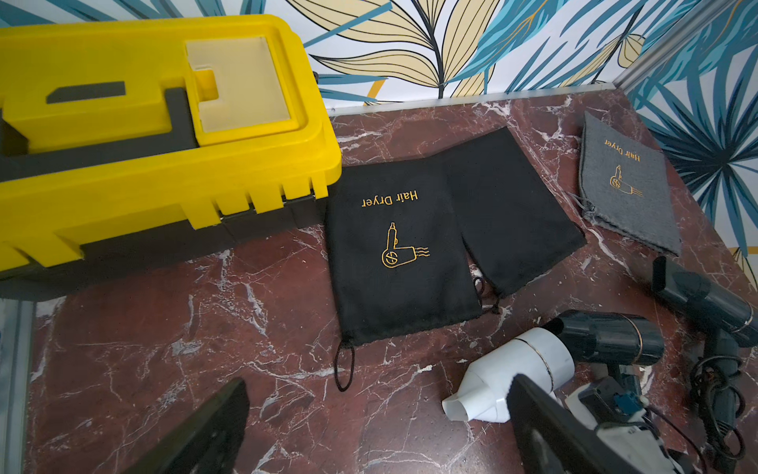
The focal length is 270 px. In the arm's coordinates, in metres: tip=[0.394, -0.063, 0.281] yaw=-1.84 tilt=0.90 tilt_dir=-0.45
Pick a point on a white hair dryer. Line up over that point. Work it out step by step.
White hair dryer: at (529, 365)
Where the gripper would land: (333, 366)
Gap right in the image ≈ 0.216 m
Gap up in the image ≈ 0.000 m
Image right, in the arm's axes = (cos(yaw), sin(yaw)) = (cos(-1.84), sin(-1.84)) = (-0.266, -0.964)
Image up, in the arm's axes = (-sin(yaw), cos(yaw)) = (0.964, -0.266)
Move = gap right × image right + gap up × image up = 0.216 × (-0.266, -0.964) + 0.000 × (0.964, -0.266) = (-0.057, -0.208) m
New position = tip + move = (0.394, -0.063) + (-0.057, -0.208) = (0.337, -0.271) m
Distance to move = √((-0.057)² + (-0.208)²) = 0.216 m
Lined up before moving (within 0.02 m)? 0.216 ≥ 0.02, so no
